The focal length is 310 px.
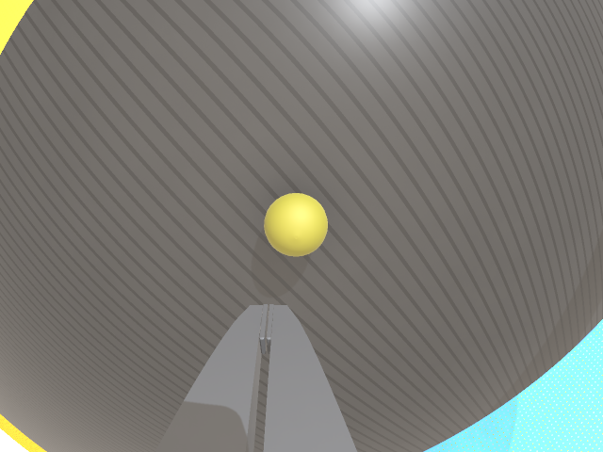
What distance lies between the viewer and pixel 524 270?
0.235 metres

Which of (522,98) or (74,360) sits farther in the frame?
(74,360)

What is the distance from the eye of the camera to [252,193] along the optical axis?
0.203 meters

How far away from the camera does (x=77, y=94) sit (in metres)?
0.170

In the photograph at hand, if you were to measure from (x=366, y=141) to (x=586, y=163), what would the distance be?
0.230 metres

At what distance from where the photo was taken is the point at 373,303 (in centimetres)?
23.9

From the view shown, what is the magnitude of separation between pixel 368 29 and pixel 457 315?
247 millimetres

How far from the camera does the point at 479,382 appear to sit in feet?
0.956

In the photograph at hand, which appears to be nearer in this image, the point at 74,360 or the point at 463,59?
the point at 463,59

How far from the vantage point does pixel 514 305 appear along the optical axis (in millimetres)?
250

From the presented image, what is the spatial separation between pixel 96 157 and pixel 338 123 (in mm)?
177

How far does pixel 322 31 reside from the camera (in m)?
0.166

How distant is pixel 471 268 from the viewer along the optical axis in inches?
9.09

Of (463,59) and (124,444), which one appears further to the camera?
(124,444)

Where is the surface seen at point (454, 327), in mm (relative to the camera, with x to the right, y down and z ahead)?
(145, 96, 254)

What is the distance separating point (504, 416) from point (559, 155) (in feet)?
1.453

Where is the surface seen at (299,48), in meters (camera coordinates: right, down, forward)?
(-0.001, -0.112, 0.170)
